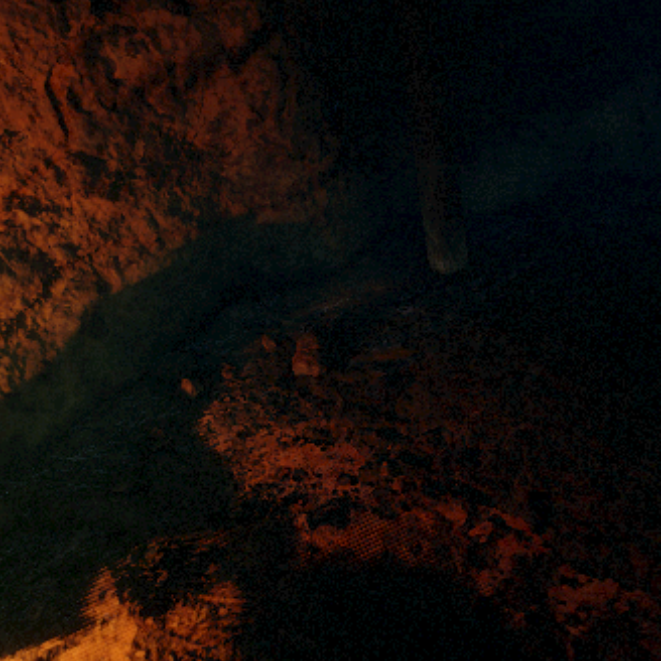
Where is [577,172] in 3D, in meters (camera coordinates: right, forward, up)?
(2.14, 5.59, 1.37)

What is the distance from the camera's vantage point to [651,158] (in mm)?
5426

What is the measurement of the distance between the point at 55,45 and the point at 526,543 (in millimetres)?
3533

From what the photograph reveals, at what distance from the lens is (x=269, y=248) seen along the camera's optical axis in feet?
16.7

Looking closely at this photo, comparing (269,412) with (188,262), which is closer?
(269,412)

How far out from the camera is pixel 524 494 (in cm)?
297

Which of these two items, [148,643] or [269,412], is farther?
[269,412]

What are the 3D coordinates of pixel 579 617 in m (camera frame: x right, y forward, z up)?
(0.94, 2.43, -1.08)

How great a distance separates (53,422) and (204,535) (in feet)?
5.12

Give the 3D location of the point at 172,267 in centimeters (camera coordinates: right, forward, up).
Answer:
(-111, 454, 45)

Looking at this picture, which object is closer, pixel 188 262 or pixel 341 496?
pixel 341 496

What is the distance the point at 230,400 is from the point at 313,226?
5.44ft

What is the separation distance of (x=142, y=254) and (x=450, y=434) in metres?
2.38

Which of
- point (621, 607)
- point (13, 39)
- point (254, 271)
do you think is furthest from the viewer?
point (254, 271)

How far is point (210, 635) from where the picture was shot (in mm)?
2447

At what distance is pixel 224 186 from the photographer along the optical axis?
15.4 ft

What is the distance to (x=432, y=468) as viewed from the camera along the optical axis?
3283 mm

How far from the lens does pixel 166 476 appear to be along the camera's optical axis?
11.9 ft

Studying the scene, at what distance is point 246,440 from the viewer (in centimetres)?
377

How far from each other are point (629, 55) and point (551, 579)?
4.38 metres

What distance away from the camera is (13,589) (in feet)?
9.63

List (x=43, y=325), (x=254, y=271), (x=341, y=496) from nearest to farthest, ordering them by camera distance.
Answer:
(x=341, y=496), (x=43, y=325), (x=254, y=271)

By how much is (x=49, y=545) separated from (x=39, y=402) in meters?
1.12
